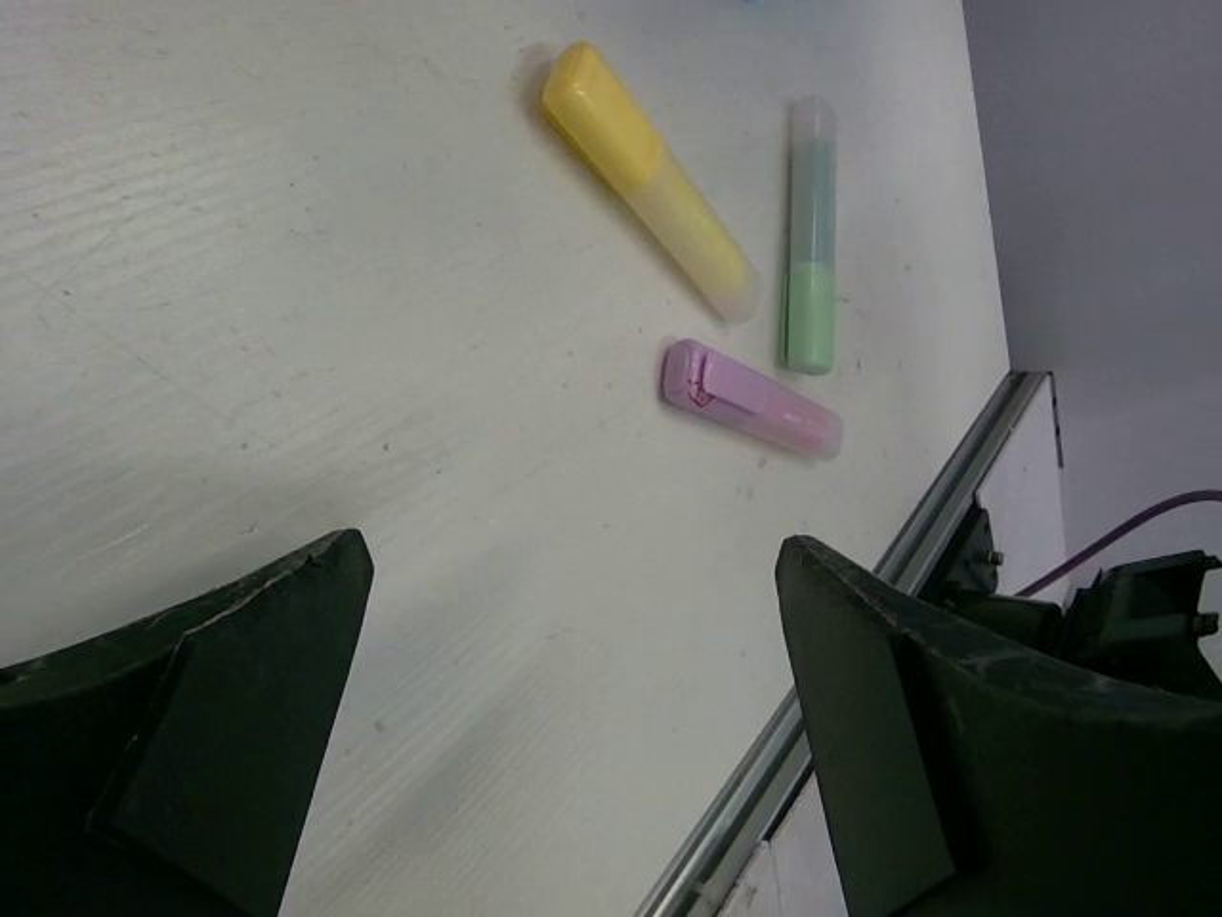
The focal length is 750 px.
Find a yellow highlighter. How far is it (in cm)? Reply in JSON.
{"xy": [592, 109], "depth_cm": 21.6}
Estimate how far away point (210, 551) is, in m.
0.161
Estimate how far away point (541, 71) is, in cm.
22.2
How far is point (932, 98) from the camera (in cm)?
43.7
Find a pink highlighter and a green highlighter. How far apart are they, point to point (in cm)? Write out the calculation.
Pink highlighter: pixel (707, 383), depth ~ 26.1 cm
Green highlighter: pixel (808, 329), depth ~ 31.4 cm
Offset across the image ~ 5.8 cm
Depth offset = 31.4 - 26.1 = 5.3 cm
Straight-line distance = sqrt(offset across the image**2 + depth offset**2) = sqrt(5.8**2 + 5.3**2) = 7.9 cm
